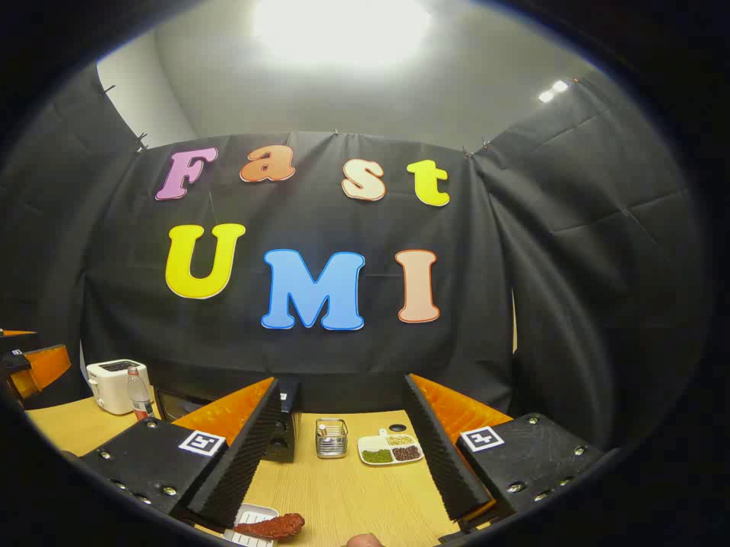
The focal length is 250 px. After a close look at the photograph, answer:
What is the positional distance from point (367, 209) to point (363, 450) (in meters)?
0.876

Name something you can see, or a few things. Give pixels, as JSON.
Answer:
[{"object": "white tray", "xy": [259, 513]}, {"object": "small wire basket", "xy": [331, 438]}]

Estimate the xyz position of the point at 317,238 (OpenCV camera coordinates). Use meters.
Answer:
(-0.163, -0.136, 0.824)

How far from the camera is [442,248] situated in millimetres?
903

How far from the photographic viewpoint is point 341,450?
42.8 cm

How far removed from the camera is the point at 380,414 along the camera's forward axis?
68.5 centimetres

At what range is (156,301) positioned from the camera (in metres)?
0.665

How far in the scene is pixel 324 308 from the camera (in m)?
0.779

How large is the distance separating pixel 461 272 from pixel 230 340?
0.885m

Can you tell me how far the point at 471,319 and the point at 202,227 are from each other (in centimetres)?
108.7

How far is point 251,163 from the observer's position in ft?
2.791

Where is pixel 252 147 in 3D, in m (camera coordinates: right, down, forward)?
(-0.490, -0.663, 0.886)

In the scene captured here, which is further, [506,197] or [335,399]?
[506,197]

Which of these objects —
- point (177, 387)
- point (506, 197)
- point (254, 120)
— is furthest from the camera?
point (254, 120)

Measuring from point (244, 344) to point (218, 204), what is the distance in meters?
0.607

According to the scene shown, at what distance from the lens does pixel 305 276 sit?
31.02 inches

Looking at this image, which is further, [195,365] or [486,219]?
[486,219]

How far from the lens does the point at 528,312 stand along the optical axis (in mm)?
774
